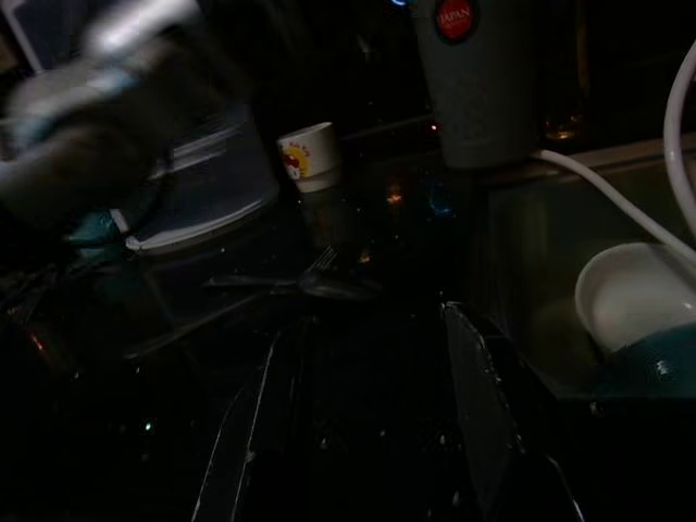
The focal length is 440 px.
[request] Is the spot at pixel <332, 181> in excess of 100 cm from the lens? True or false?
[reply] False
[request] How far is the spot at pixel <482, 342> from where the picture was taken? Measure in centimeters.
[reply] 9
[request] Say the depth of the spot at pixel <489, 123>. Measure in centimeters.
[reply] 46
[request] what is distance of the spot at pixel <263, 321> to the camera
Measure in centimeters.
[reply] 31
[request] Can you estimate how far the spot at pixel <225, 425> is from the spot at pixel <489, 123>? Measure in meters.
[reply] 0.46
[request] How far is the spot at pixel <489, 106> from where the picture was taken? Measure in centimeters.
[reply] 46
